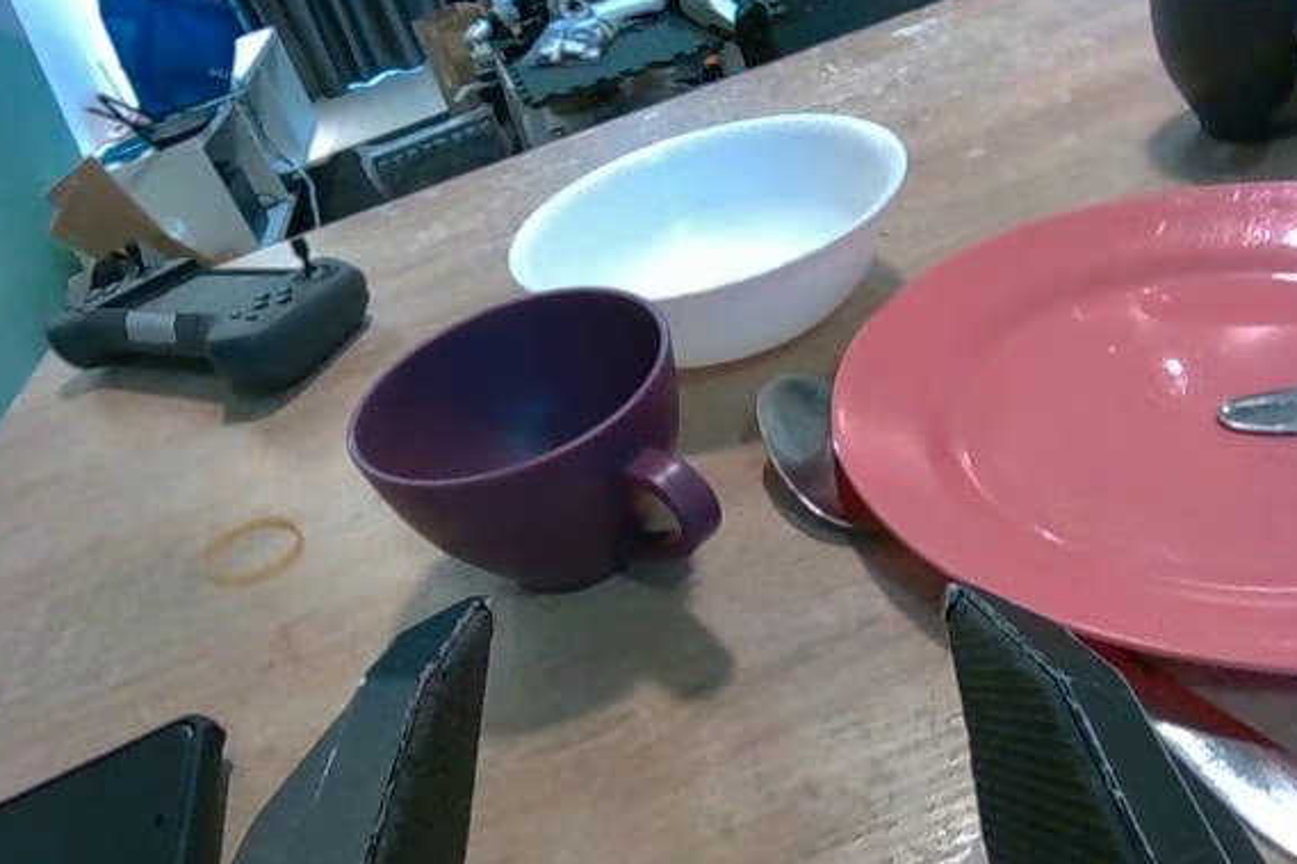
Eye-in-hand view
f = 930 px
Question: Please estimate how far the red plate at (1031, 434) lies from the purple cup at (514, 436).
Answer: 16.2 centimetres

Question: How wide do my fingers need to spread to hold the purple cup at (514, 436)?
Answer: 8.3 centimetres

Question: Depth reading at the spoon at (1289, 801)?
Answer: 17.6 centimetres

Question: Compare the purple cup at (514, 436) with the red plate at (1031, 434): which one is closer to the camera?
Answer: The red plate

